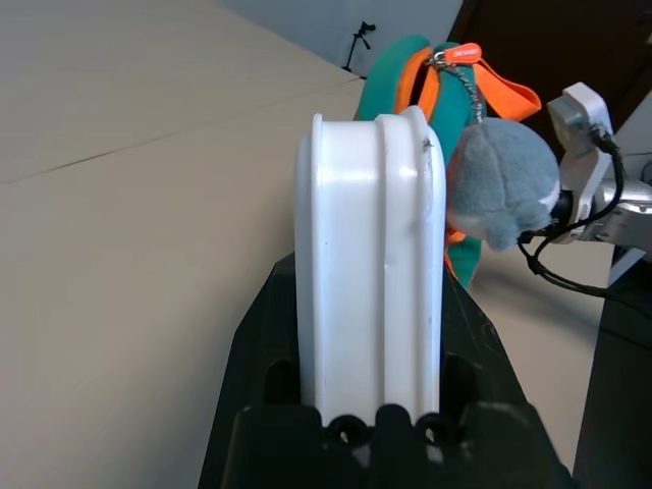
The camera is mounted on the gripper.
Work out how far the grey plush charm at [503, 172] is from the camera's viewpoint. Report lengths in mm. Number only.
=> 258
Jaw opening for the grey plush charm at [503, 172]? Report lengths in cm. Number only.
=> 7.3
